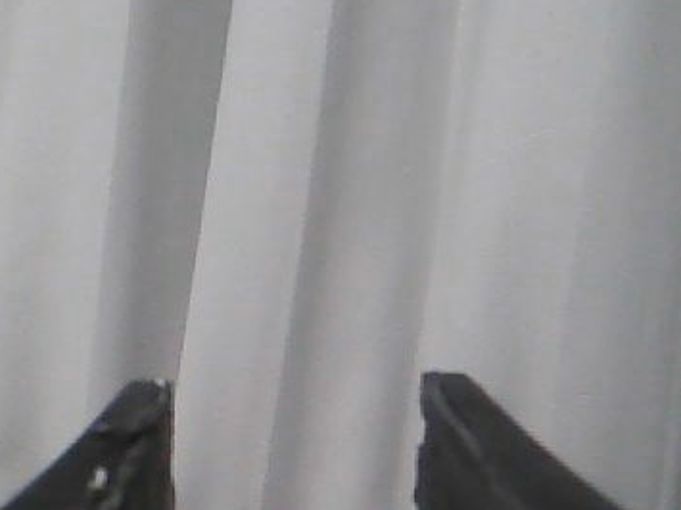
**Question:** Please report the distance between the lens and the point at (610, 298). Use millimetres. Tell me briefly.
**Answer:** Looking through the camera, the point at (610, 298) is about 662 millimetres away.

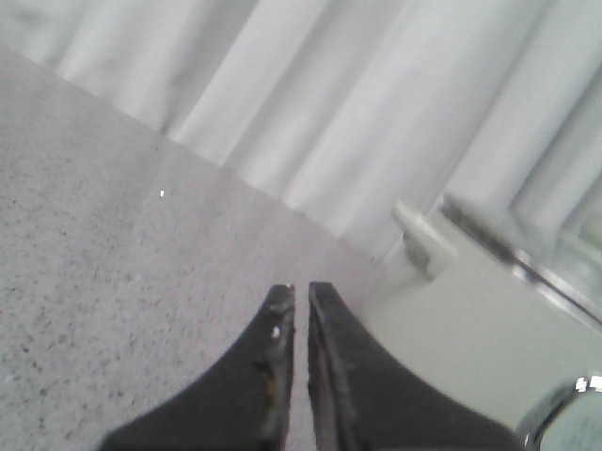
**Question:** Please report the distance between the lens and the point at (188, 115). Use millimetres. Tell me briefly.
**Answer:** Looking through the camera, the point at (188, 115) is about 652 millimetres away.

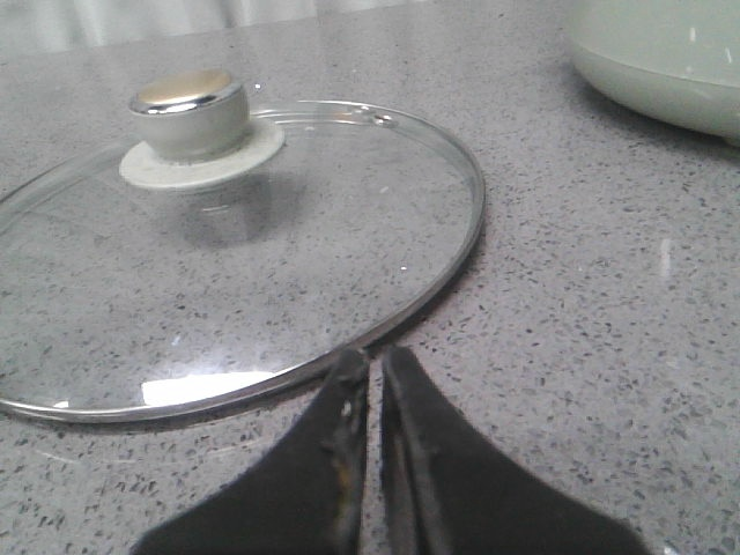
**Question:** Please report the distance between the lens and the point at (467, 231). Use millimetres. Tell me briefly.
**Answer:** Looking through the camera, the point at (467, 231) is about 237 millimetres away.

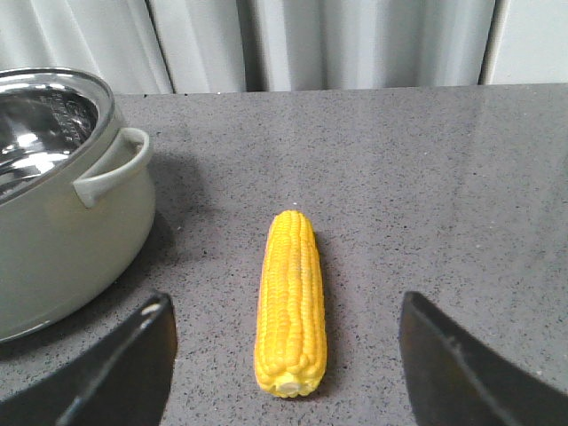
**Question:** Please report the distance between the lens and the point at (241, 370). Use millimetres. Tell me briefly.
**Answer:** Looking through the camera, the point at (241, 370) is about 318 millimetres away.

